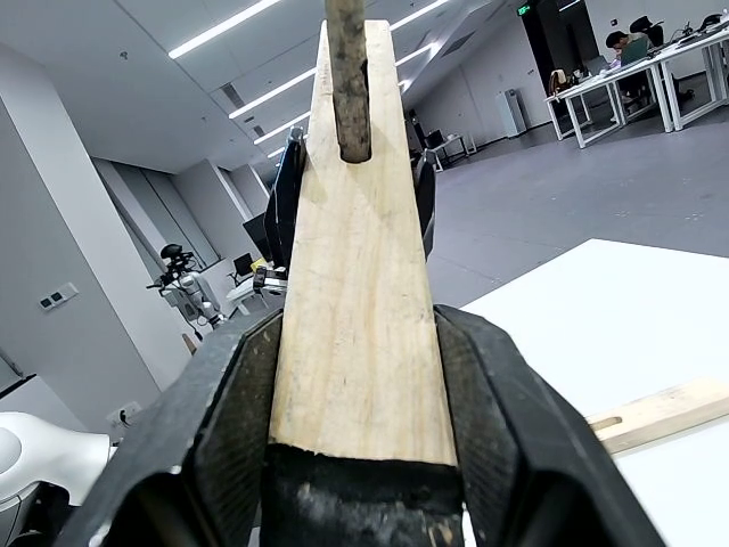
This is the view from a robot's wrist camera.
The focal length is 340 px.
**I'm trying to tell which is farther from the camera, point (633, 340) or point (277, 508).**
point (633, 340)

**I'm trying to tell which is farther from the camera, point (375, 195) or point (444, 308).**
point (375, 195)

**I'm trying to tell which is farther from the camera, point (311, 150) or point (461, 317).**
point (311, 150)

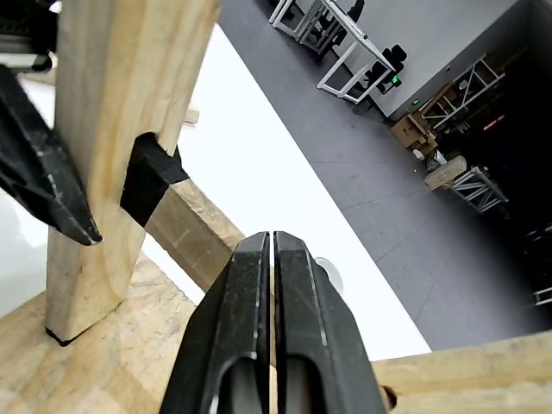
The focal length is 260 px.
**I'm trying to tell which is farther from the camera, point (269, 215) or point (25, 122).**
point (269, 215)

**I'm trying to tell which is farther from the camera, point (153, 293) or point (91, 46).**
point (153, 293)

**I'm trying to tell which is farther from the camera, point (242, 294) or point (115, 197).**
point (115, 197)

